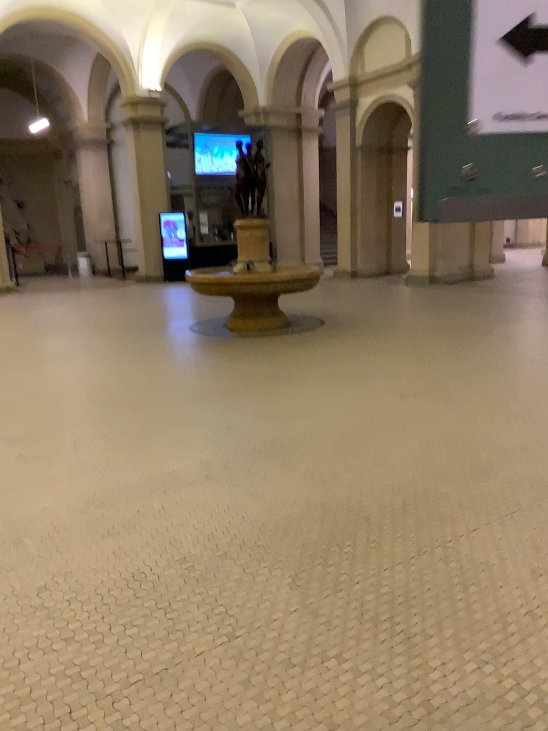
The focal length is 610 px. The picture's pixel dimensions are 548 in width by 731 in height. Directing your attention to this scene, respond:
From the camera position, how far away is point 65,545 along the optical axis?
9.17ft

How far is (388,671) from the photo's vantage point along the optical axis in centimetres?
195

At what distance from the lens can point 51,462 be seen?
378 centimetres

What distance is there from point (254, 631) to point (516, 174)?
1.96 metres

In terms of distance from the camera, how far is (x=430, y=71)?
624 millimetres

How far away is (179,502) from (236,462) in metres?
0.60

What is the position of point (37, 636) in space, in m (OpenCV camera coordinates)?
(-0.84, 1.00, 2.17)

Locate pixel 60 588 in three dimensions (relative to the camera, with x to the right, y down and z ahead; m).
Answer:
(-0.86, 0.93, 2.46)

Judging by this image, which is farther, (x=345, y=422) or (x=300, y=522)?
(x=345, y=422)

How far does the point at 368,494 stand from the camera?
322cm

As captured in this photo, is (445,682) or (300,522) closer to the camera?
(445,682)

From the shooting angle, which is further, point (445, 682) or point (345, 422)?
point (345, 422)

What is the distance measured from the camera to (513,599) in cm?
228

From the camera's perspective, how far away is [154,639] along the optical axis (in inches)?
83.9

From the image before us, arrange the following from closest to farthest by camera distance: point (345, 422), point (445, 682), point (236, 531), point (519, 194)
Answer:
point (519, 194)
point (445, 682)
point (236, 531)
point (345, 422)

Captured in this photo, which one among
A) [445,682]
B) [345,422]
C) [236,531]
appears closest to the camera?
[445,682]

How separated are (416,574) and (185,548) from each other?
3.32 ft

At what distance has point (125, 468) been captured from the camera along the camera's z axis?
366 cm

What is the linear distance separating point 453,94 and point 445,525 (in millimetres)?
2557

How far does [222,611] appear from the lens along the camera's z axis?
2273mm

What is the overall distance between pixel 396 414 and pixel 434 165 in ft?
13.0

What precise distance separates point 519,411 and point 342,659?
2971 millimetres

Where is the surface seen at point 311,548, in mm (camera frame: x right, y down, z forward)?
(170, 848, 2699)
